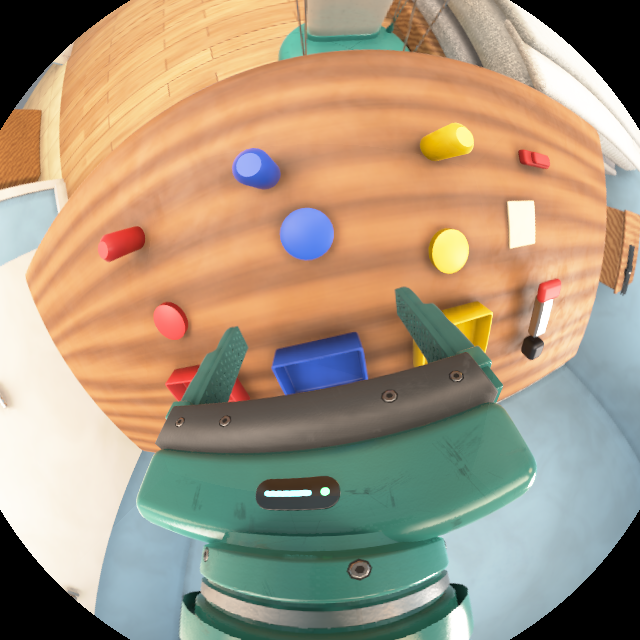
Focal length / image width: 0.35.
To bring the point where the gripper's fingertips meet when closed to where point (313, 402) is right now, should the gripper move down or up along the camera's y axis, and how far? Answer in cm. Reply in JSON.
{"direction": "down", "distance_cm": 2.4}

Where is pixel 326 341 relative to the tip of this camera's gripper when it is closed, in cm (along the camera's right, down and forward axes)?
(0.9, 2.2, 7.1)

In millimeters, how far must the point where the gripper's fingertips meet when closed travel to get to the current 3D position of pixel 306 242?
67

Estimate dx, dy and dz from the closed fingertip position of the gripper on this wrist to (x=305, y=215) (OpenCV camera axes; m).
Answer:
(-0.009, -0.082, 0.011)

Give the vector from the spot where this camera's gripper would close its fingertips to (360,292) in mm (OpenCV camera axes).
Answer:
(40, -26, 55)

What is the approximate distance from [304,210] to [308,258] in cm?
4.0

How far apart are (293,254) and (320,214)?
0.131 ft

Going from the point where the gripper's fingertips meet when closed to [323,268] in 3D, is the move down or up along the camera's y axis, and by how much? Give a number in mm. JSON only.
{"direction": "up", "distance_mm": 46}

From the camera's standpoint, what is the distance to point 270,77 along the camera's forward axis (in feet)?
0.35

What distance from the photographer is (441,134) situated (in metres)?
0.11

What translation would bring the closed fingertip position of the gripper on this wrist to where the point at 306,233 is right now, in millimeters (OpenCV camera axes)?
(-9, -69, 18)

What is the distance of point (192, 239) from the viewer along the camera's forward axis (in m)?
0.18

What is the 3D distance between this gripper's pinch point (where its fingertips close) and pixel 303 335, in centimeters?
7.9

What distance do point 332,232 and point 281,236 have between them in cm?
4.2

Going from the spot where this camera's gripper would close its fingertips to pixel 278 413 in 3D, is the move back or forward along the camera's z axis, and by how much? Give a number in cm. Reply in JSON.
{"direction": "back", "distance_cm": 9.2}

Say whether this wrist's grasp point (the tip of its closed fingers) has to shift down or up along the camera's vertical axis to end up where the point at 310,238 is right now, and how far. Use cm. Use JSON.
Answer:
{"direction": "up", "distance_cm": 6.6}

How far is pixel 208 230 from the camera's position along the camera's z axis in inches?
6.82

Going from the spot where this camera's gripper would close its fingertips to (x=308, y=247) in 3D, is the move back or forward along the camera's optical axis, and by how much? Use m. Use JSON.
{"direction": "forward", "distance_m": 0.024}

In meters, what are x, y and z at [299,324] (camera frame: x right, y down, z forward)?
(-0.020, 0.004, 0.223)

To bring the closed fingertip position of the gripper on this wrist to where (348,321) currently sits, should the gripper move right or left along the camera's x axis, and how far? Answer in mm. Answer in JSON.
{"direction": "right", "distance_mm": 31}
